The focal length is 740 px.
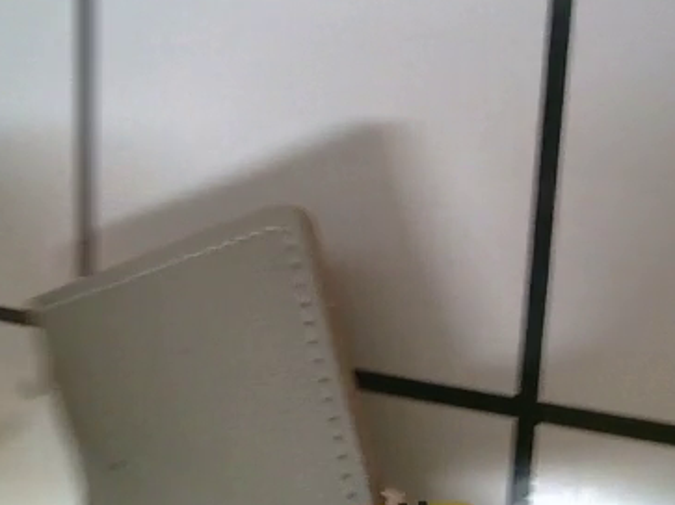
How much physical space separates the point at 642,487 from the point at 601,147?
0.056 meters

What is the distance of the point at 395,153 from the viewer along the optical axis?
0.130 meters

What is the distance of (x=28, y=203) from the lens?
0.566 ft

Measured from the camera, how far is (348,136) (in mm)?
134

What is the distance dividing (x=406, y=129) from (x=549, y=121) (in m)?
0.025

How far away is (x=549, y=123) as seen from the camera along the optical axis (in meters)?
0.117

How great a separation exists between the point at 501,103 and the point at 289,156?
42 mm

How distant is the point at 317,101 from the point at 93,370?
63 mm

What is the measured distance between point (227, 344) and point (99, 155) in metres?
0.063

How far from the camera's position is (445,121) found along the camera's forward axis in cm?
12.5

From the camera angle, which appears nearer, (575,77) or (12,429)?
(575,77)

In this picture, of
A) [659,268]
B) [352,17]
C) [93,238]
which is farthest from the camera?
[93,238]

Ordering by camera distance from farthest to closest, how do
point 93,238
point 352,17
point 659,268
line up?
1. point 93,238
2. point 352,17
3. point 659,268

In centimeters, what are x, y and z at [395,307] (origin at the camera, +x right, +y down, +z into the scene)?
(1.1, 1.0, 13.2)

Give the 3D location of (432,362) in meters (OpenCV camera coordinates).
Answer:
(0.017, 0.020, 0.130)

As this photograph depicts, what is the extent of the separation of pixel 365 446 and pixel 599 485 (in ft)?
0.131

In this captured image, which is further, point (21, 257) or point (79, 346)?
point (21, 257)

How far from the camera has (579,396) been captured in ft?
0.388

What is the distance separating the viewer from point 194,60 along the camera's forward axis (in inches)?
5.83

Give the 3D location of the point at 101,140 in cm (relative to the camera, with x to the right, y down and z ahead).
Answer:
(-5.0, -2.4, 16.1)

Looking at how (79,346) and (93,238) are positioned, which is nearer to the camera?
(79,346)

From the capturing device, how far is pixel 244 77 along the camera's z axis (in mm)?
143

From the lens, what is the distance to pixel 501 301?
123 millimetres
